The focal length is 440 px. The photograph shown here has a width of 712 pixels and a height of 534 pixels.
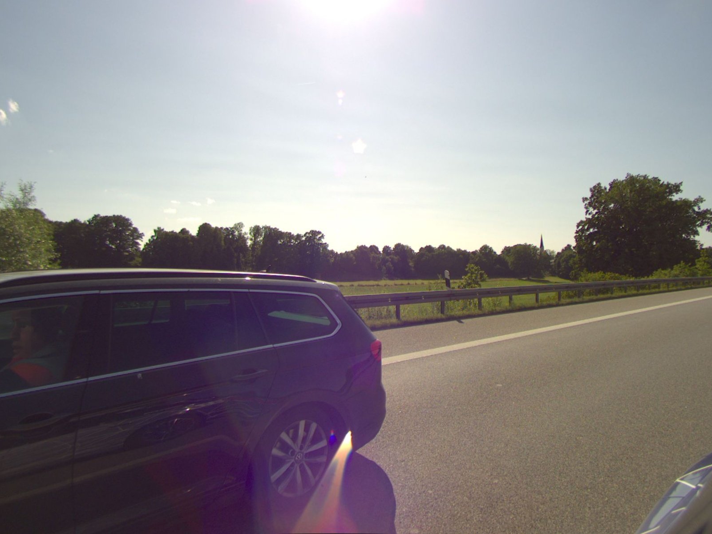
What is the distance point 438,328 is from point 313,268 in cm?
690

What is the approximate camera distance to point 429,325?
35.0 feet

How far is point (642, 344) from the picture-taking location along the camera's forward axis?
27.7ft

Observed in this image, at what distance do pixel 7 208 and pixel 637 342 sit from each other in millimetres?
13855

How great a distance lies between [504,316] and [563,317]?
5.11 ft

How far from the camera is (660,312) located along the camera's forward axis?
46.4ft

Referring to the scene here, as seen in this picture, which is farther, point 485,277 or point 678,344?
point 485,277

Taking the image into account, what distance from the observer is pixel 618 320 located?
1197 cm

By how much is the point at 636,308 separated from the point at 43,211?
714 inches

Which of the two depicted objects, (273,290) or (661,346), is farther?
(661,346)

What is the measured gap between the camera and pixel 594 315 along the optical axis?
13022 mm

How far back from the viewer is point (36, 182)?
11713 mm

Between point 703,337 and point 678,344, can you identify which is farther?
point 703,337

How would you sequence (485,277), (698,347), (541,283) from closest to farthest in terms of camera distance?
(698,347) < (541,283) < (485,277)

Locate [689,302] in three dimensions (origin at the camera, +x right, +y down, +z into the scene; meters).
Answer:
(12.93, 1.32, 17.83)

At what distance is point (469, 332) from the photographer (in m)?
9.53

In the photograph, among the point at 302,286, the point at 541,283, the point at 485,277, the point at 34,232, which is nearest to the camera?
the point at 302,286

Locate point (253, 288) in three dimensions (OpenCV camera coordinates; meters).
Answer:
(-0.62, 0.12, 2.65)

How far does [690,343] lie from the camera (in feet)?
28.4

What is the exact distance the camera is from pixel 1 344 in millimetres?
2609

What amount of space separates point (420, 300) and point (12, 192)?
37.4ft

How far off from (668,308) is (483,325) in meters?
8.88

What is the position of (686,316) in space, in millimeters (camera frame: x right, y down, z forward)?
(9411, 1342, 13064)
